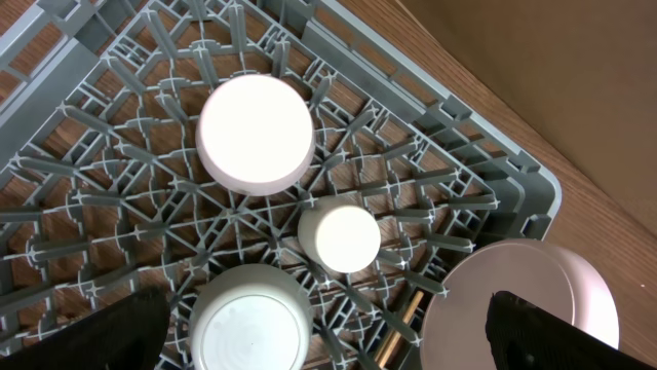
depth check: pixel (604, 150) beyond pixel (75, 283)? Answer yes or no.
Yes.
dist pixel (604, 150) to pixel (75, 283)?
62.2 cm.
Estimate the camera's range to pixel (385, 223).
40.7 cm.
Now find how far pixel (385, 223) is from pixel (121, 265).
29.2 cm.
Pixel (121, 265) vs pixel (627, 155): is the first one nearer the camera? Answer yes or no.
Yes.
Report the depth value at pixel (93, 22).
31.3 cm.
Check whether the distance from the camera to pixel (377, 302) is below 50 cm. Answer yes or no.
Yes.
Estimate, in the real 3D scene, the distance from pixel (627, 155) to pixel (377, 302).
35.3 cm.
